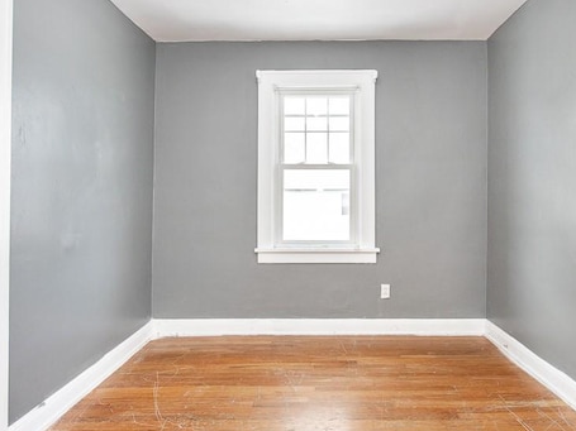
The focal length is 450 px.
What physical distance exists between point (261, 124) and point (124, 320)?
6.14ft

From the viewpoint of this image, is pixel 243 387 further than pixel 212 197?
No

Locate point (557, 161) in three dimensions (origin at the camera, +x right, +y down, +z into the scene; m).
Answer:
(1.62, -0.33, 2.61)

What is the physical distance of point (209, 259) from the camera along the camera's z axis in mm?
3900

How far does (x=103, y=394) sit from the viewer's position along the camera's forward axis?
2.75m

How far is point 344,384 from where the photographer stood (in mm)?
2786

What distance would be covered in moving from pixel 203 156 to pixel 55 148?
1.50m

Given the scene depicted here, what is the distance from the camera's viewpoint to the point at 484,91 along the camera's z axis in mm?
3725

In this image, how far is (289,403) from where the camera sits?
2.55 metres

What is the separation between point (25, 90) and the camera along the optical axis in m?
2.23

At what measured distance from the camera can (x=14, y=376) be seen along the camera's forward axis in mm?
2187

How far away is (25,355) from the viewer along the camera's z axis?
2.26 metres

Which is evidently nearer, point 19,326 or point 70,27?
point 19,326

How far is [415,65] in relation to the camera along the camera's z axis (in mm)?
3755

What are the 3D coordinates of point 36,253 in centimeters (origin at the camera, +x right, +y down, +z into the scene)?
(-125, 19, 233)

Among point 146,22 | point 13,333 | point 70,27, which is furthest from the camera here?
point 146,22

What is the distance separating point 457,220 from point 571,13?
179cm

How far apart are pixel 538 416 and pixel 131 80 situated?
11.3 ft

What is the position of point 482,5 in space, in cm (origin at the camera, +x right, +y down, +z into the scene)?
(137, -148, 306)

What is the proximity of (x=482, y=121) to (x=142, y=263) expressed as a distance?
3066 millimetres

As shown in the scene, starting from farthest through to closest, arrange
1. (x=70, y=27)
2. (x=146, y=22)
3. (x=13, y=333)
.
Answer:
(x=146, y=22), (x=70, y=27), (x=13, y=333)

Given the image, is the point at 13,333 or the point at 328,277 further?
the point at 328,277

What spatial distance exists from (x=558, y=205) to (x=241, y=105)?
253 cm
